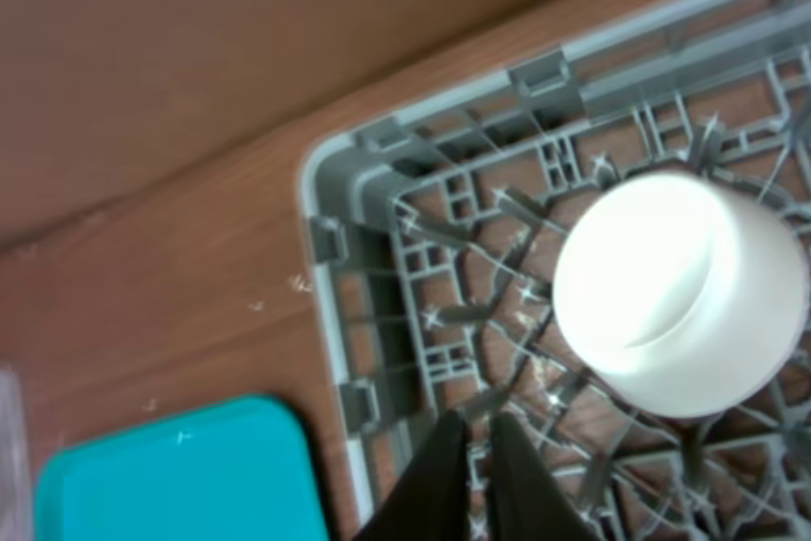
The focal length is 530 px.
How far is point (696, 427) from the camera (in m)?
0.304
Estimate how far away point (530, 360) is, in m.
0.348
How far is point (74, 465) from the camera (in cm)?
47.8
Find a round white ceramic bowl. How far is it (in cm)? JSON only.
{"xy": [681, 281], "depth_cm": 23.6}
